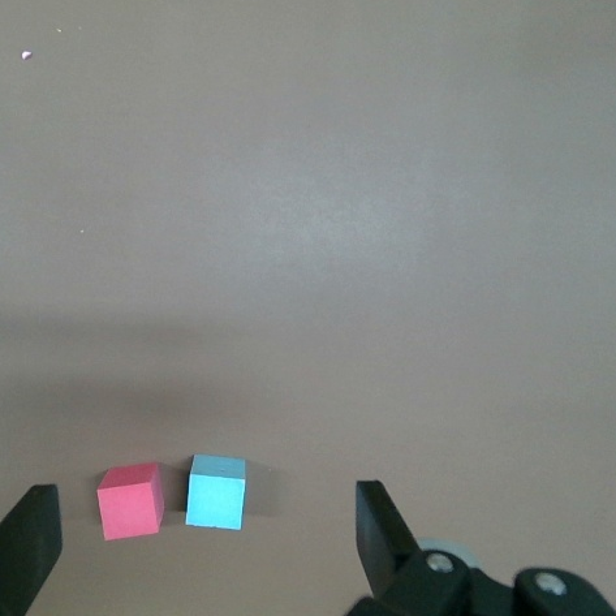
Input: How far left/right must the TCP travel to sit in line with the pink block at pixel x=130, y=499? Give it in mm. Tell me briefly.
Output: About 108 millimetres left, I think.
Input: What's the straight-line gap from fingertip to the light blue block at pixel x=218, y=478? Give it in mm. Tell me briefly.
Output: Something like 408 millimetres.
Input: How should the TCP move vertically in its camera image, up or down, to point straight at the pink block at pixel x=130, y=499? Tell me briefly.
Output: The gripper should go down.
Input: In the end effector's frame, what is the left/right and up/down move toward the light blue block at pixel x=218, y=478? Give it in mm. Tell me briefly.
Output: Go 13 millimetres left and 173 millimetres down.
